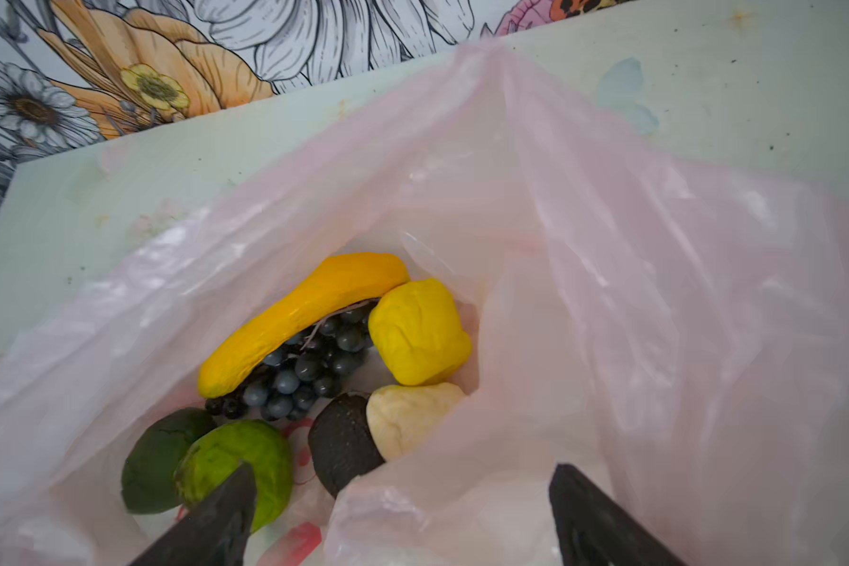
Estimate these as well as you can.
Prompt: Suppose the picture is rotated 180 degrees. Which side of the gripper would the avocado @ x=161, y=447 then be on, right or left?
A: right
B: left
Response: A

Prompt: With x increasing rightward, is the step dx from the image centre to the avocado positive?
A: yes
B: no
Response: B

